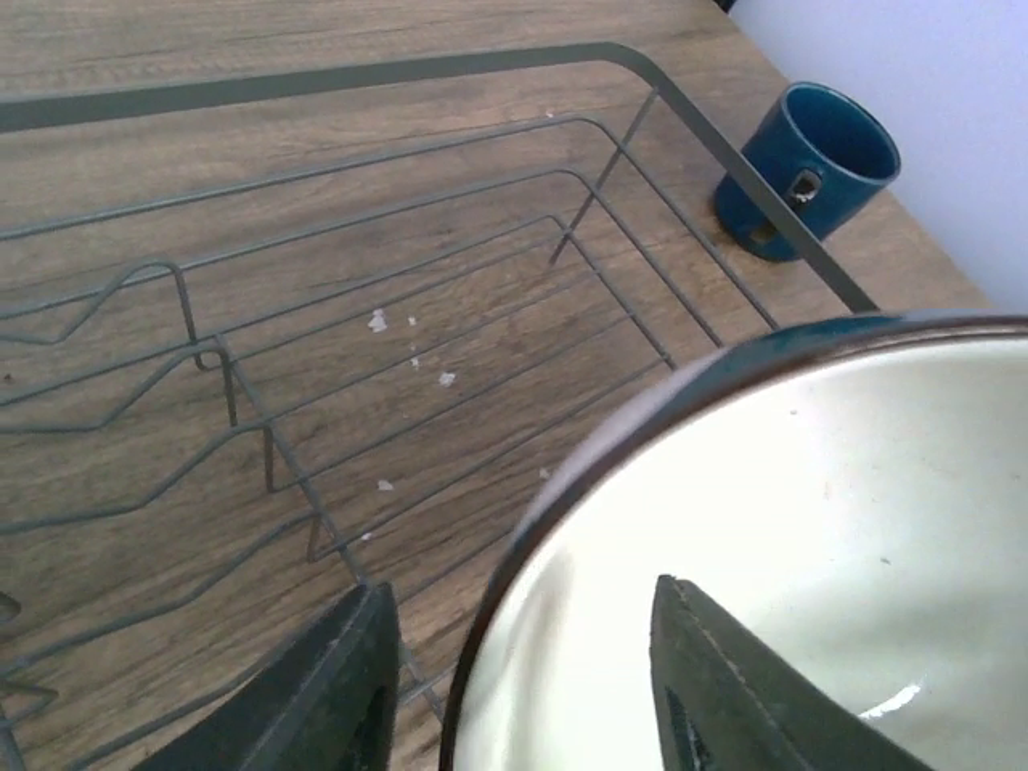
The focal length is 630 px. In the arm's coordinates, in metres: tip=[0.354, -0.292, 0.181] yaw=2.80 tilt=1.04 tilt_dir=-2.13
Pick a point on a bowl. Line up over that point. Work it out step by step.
Bowl: pixel (803, 514)
Going straight down, the gripper lands at: (368, 721)
Offset right in the image ≈ 0.051 m
Offset up in the image ≈ 0.020 m
Image right, in the arm's axes = (cos(yaw), sin(yaw)) = (cos(2.80), sin(2.80)) = (-0.942, 0.335)
Image up, in the arm's axes = (-sin(yaw), cos(yaw)) = (-0.335, -0.942)
Move = offset right × image right + offset up × image up = 0.051 × (-0.942, 0.335) + 0.020 × (-0.335, -0.942) = (-0.055, -0.002) m
Target = tip + move = (0.354, -0.292) + (-0.055, -0.002) = (0.299, -0.294) m
Length of the move = √((-0.055)² + (-0.002)²) = 0.055 m
Already lined up (within 0.02 m)? 0.055 ≥ 0.02, so no
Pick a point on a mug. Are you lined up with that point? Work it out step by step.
Mug: pixel (803, 161)
Going straight down, the gripper lands at: (368, 721)
Offset right in the image ≈ 0.210 m
Offset up in the image ≈ 0.299 m
Image right, in the arm's axes = (cos(yaw), sin(yaw)) = (cos(2.80), sin(2.80)) = (-0.942, 0.335)
Image up, in the arm's axes = (-sin(yaw), cos(yaw)) = (-0.335, -0.942)
Move = offset right × image right + offset up × image up = 0.210 × (-0.942, 0.335) + 0.299 × (-0.335, -0.942) = (-0.298, -0.211) m
Target = tip + move = (0.354, -0.292) + (-0.298, -0.211) = (0.056, -0.503) m
Length of the move = √((-0.298)² + (-0.211)²) = 0.365 m
Lined up (within 0.02 m)? 0.365 ≥ 0.02, so no
